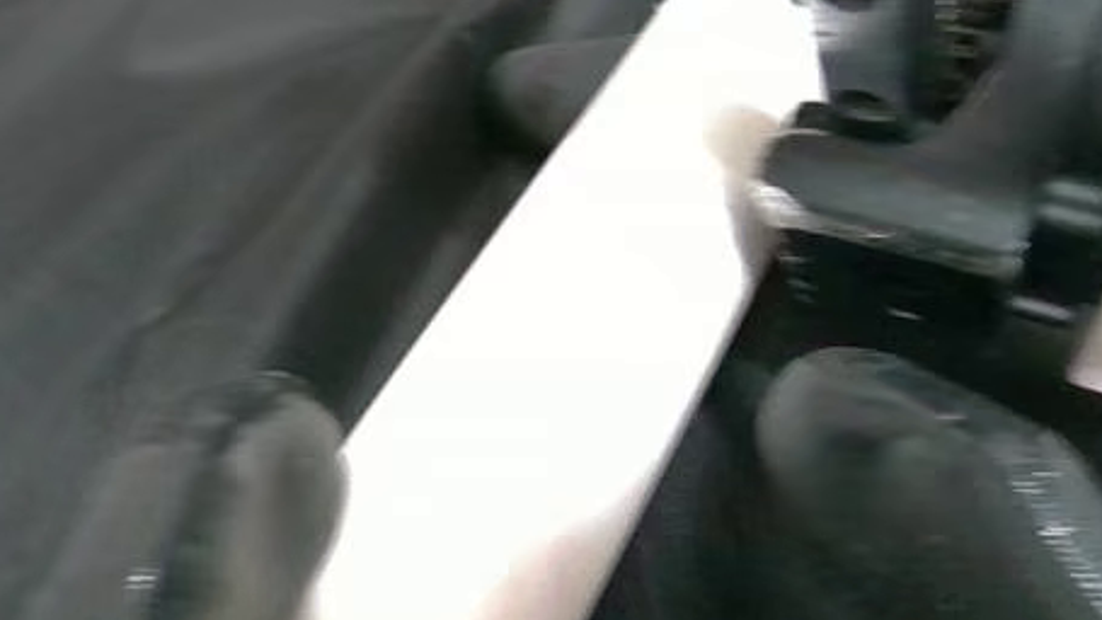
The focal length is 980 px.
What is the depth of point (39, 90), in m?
0.229
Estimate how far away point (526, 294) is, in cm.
12.8
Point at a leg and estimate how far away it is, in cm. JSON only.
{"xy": [543, 412], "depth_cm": 11.6}
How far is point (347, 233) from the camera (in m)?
0.182
